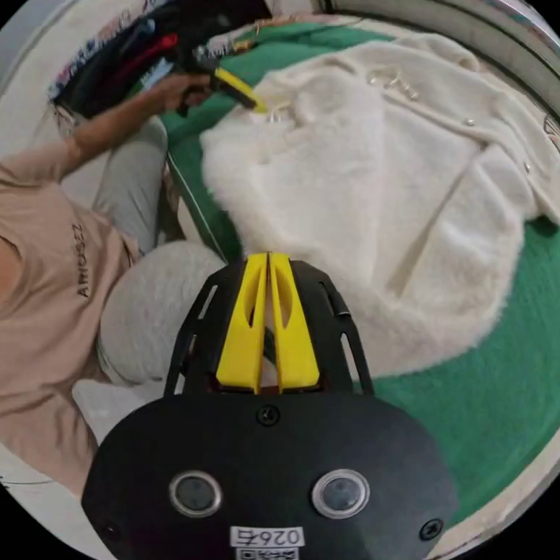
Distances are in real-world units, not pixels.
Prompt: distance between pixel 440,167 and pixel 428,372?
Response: Roughly 30.3 centimeters.

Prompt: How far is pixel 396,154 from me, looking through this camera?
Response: Somewhere near 25.0 centimeters.

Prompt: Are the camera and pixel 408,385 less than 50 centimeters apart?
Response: yes

